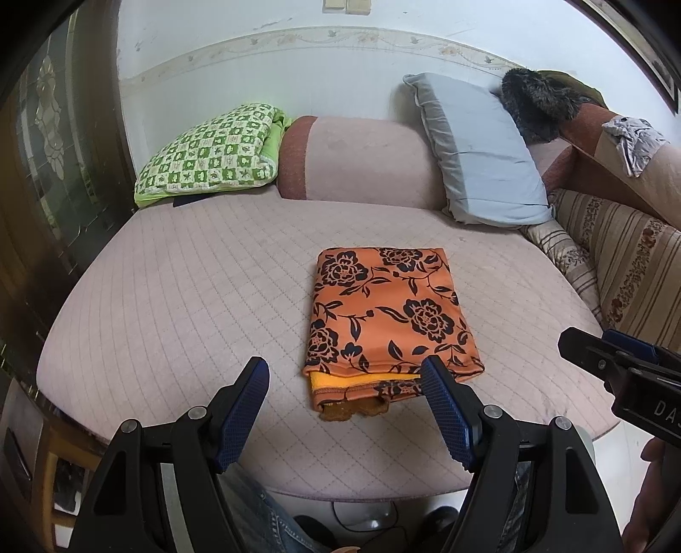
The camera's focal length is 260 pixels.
What's the camera depth reading for the green checked cushion located at [209, 153]? 632 millimetres
Let me check the distance from the pink backrest located at [362, 158] to the grey-blue pillow located at [481, 153]. 347 millimetres
Please compare the grey-blue pillow located at [481, 153] and the pink quilted seat located at [192, 298] and say which is nearer to the camera. the pink quilted seat
400 millimetres — is the pink backrest located at [362, 158] closer than that to the camera? no
Can you tell how much farther the camera is from pixel [264, 198] than from pixel [332, 480]? 457 millimetres
At what distance from the camera does pixel [401, 391] appear? 298 millimetres
